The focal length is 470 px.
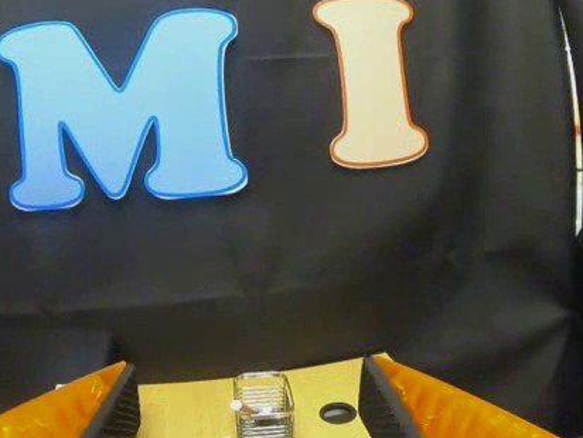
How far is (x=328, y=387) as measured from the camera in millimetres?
674

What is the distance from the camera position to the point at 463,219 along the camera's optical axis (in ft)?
2.415

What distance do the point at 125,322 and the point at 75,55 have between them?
449 mm

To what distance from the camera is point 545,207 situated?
0.722m

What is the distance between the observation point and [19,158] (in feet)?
1.776

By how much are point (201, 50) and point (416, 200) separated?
1.383ft

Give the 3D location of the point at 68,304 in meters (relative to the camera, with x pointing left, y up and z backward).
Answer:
(0.329, -0.152, -0.609)

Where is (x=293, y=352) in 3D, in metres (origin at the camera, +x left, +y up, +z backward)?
(-0.008, -0.253, -0.726)

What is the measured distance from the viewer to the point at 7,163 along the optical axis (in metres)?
0.538

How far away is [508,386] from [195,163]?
2.507 feet

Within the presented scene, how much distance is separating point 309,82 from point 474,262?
44.9 cm

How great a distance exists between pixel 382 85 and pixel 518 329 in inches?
22.30

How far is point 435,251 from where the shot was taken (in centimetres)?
74.7

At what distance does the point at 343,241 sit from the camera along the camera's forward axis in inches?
27.40

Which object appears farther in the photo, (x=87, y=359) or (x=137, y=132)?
(x=137, y=132)

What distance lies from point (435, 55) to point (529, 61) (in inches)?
7.34

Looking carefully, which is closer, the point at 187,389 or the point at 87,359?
the point at 87,359

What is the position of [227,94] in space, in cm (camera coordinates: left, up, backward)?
(8.7, 19.5, -59.7)

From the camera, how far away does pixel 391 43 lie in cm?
63.4

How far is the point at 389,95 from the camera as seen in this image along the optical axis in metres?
0.653

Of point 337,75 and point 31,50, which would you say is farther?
point 337,75
